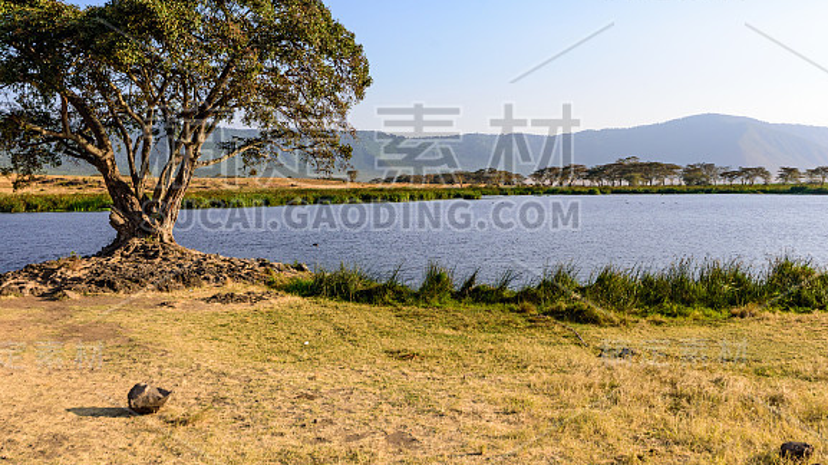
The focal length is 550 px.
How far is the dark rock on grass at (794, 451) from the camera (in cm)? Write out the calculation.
Edge pixels: (779, 449), (813, 452)
Real size ≈ 33.8 cm
Size in pixels = √((813 - 779)² + (452 - 449)²) = 34 px
Depth = focal length × real size / size in pixels = 550 × 33.8 / 34 = 546.8 cm
